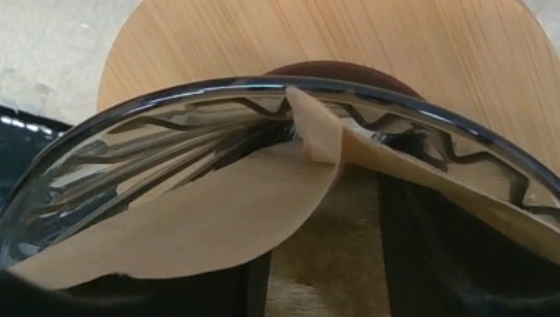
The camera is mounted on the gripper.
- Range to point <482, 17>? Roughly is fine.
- 12 cm.
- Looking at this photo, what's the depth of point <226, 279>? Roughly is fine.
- 9 cm.
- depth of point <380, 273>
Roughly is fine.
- 14 cm.
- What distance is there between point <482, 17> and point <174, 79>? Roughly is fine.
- 7 cm.
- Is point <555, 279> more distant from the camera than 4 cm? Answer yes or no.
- Yes.
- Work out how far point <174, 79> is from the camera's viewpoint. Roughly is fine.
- 14 cm.
